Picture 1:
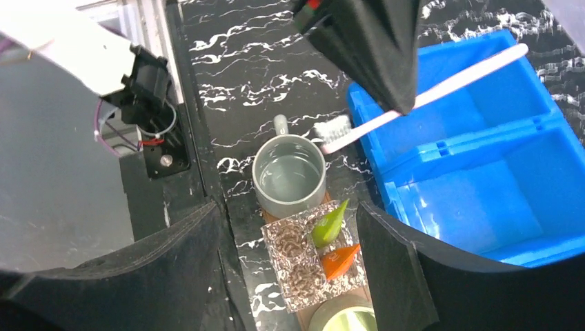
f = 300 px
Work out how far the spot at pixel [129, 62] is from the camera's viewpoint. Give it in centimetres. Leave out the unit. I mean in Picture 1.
37.6
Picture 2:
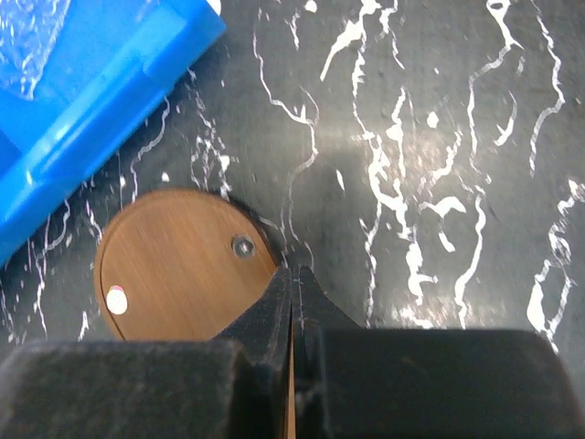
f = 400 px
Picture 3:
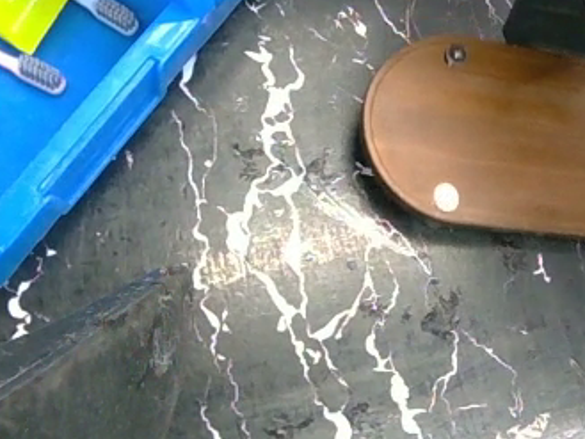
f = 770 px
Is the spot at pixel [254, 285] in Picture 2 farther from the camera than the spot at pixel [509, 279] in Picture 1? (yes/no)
Yes
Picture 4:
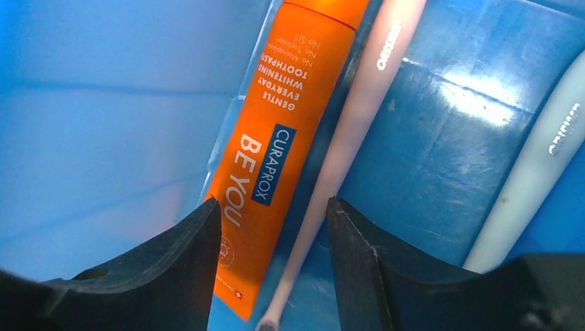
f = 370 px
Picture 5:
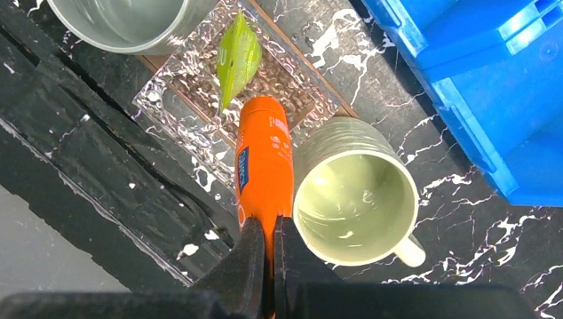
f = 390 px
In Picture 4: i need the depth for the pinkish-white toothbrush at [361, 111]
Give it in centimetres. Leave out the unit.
14.1
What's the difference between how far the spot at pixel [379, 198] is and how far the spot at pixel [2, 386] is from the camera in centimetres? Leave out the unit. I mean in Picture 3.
30.4
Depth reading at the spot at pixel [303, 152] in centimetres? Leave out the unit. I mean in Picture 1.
41.8
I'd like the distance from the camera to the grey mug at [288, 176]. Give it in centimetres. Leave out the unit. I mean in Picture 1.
44.7
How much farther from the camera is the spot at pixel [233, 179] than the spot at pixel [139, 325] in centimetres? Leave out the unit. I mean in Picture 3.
26.4
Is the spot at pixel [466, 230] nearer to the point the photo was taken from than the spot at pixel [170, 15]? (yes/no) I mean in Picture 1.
Yes
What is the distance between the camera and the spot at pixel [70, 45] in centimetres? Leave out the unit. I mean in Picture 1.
31.9
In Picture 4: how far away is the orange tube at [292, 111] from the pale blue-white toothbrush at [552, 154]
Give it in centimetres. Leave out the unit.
8.9
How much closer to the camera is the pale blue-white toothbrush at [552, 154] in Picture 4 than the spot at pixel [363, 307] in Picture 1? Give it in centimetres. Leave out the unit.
18.7
